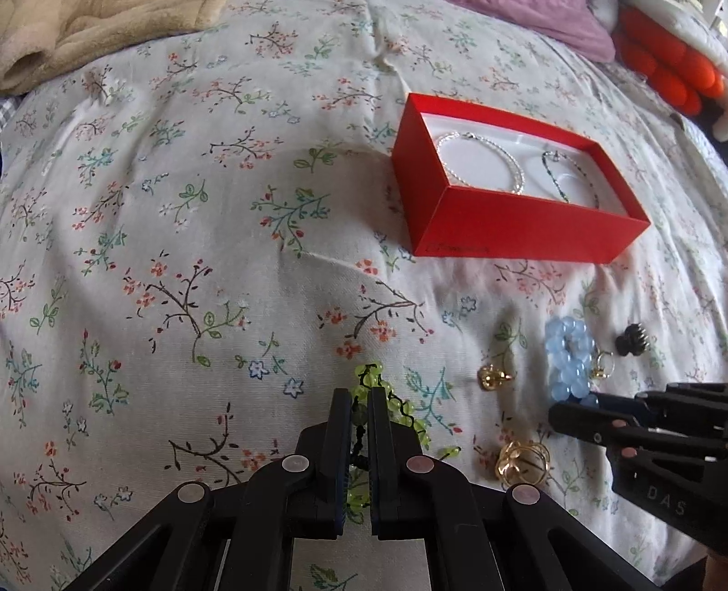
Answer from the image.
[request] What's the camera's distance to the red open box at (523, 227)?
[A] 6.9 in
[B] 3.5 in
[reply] A
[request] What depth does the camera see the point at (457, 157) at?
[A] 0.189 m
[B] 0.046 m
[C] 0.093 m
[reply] A
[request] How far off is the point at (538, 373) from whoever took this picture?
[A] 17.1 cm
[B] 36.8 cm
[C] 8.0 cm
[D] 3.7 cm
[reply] A
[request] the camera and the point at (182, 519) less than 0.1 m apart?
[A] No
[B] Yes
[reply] B
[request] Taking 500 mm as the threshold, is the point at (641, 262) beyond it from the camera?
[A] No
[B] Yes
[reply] A
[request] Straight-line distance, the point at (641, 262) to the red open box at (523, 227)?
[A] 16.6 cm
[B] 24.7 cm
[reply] A
